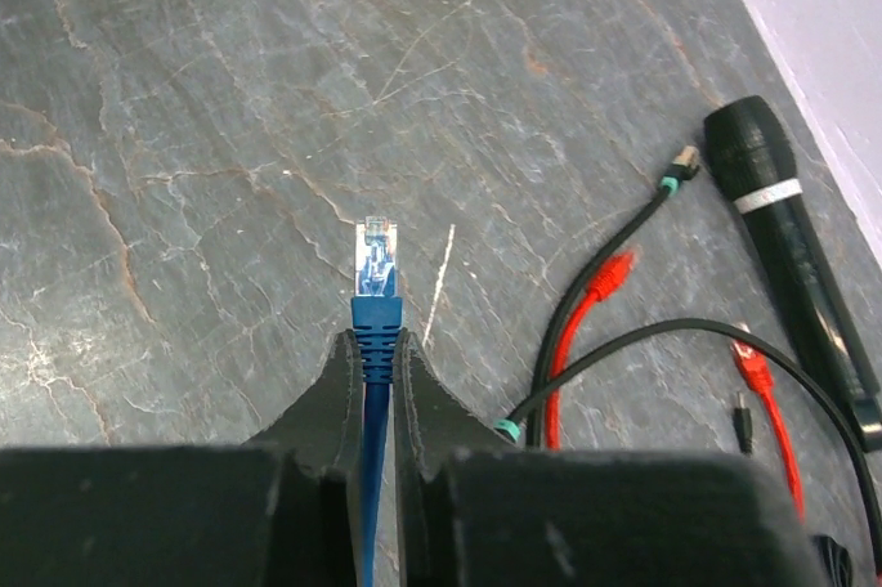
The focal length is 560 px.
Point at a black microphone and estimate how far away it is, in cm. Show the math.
Location: (748, 152)
Opposite edges: (730, 104), (844, 413)
Size in pixels = sqrt((844 - 730)**2 + (413 - 104)**2) = 329 px
Real size ~ 20.7 cm
Depth = focal length * real size / size in pixels = 560 * 20.7 / 329 = 35.2 cm
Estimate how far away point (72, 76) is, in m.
0.230
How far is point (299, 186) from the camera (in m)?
0.256
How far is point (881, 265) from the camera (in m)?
0.441
